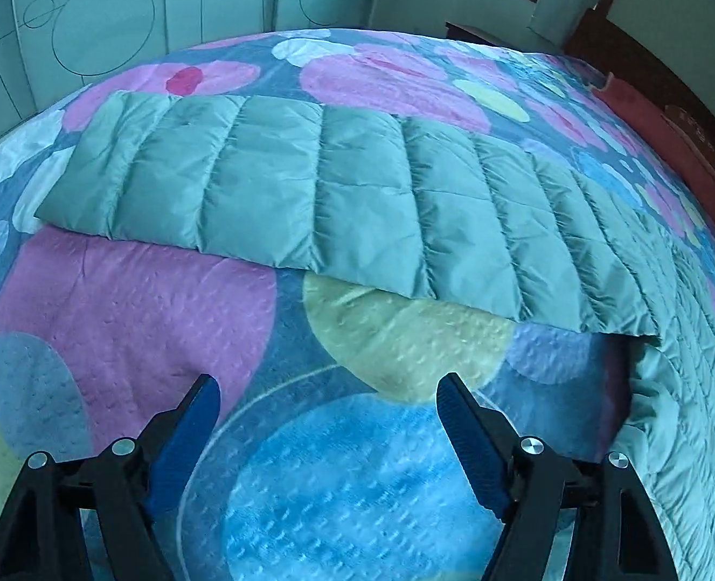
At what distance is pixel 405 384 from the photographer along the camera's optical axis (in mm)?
129

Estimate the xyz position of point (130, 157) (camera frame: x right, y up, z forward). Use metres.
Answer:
(-0.123, 0.075, 0.141)

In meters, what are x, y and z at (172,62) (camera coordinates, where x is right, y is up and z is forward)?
(-0.174, 0.225, 0.230)

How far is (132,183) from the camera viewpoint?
13.3 cm

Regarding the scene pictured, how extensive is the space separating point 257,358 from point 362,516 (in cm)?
7.1

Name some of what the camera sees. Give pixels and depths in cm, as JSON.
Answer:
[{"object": "circle-patterned bedspread", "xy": [125, 301], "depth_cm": 11.6}]

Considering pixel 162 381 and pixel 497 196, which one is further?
pixel 497 196

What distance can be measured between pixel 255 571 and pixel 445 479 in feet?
0.258

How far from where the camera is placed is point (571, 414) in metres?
0.139

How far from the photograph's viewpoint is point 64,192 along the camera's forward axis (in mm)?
121

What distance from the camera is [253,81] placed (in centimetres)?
22.1

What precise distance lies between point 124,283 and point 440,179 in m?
0.171

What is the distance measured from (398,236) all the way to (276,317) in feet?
0.217

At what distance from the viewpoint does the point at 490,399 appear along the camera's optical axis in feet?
0.443

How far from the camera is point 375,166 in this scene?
17.3cm

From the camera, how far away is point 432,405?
12.7cm

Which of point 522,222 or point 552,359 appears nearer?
point 552,359

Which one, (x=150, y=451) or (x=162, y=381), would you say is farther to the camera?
(x=162, y=381)
